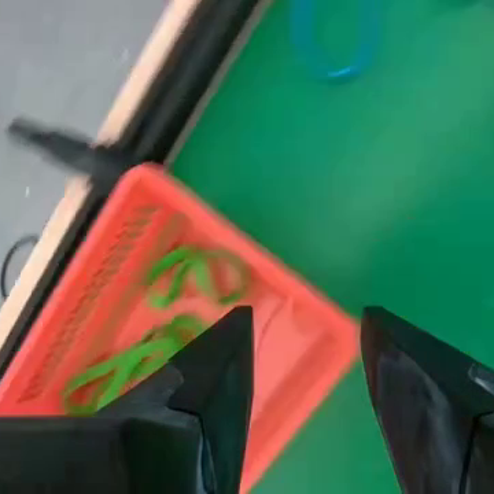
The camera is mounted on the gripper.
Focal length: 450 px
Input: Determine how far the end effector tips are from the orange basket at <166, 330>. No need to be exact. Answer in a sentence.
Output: From the end effector fingertips to the orange basket at <166, 330> it is 0.14m.
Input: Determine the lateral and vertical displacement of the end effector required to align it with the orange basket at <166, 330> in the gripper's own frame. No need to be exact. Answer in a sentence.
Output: To center the orange basket at <166, 330> on the tool axis, the gripper moves 0.06m to the left and 0.06m down.
